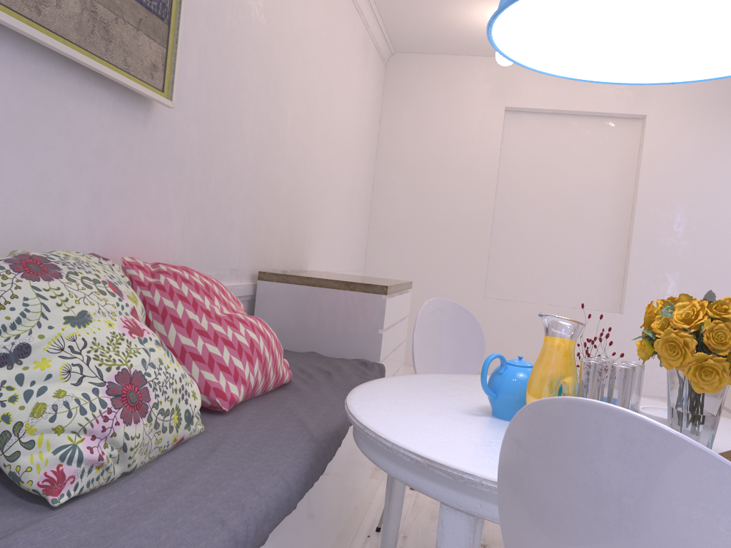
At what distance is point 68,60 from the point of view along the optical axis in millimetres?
1680

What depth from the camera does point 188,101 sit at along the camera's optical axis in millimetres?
2348

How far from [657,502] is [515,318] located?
531 centimetres

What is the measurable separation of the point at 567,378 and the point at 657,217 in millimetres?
4870

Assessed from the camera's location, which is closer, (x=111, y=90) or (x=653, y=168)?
(x=111, y=90)

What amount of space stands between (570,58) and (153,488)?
124 cm

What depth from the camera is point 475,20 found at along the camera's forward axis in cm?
504

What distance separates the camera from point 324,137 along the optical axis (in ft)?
13.8

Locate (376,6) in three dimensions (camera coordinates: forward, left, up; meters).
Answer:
(4.97, -0.09, 2.10)

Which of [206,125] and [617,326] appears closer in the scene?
[206,125]

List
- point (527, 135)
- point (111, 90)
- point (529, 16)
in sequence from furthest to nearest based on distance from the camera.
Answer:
point (527, 135) > point (111, 90) > point (529, 16)

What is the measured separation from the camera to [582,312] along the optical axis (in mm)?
5724

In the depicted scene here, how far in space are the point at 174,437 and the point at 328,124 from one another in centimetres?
318

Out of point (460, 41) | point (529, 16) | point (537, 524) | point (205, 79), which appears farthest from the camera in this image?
point (460, 41)

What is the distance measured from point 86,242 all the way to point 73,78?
459 mm

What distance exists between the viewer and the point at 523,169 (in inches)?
234

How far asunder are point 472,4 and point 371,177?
1804 millimetres

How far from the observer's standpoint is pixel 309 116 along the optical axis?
3832 millimetres

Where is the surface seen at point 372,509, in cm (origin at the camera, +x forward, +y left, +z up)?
(246, -3, -91)

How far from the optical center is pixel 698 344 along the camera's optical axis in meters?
1.22

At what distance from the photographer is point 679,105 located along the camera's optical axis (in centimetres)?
556

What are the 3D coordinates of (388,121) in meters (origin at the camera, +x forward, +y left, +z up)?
(6.04, -0.22, 1.45)

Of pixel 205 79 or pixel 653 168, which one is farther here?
pixel 653 168
